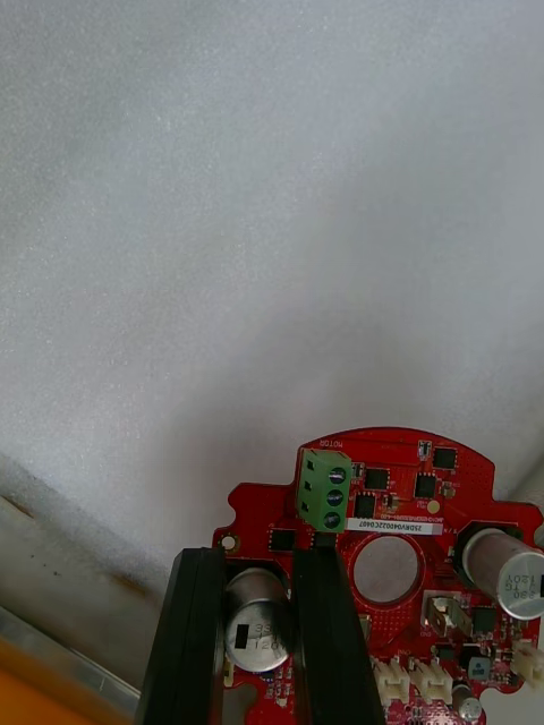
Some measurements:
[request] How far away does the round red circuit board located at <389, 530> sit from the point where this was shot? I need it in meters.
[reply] around 0.120 m
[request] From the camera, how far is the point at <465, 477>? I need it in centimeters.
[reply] around 12.2 cm
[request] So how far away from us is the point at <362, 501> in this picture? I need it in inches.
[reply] around 4.7 in
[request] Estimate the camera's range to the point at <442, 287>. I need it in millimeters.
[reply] around 149 mm
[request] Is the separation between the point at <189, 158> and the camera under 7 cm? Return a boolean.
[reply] false
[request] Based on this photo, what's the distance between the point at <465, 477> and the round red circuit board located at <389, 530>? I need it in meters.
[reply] around 0.026 m
